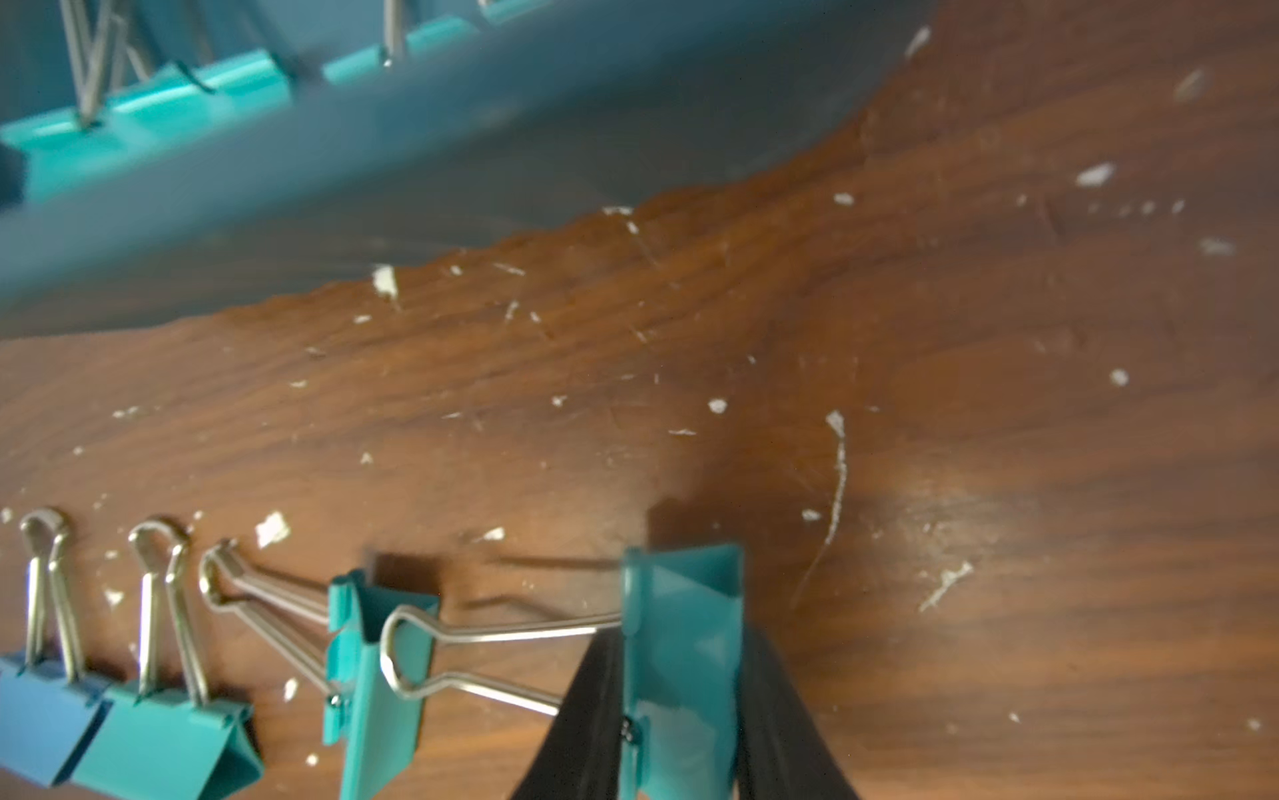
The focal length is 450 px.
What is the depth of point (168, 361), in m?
0.134
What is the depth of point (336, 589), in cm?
11.4
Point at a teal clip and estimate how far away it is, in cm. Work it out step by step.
Location: (681, 595)
Edge pixels: (622, 671), (739, 673)
Apparent size = √((739 − 622)² + (673 − 671)²) = 117 px
Physical size ≈ 2.1 cm
Depth = focal length × physical size / apparent size = 450 × 2.1 / 117 = 8.1 cm
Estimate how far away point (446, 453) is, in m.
0.115
